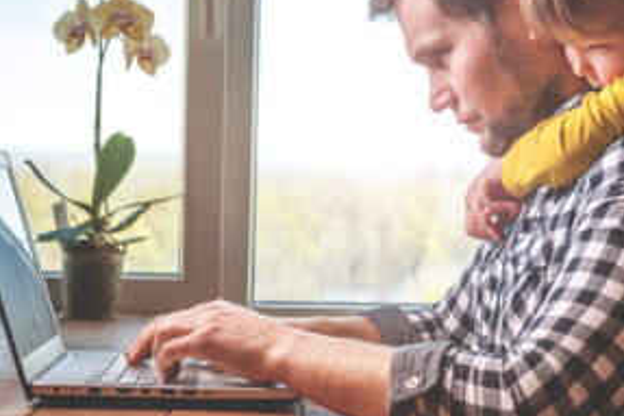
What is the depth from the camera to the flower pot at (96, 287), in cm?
180.4
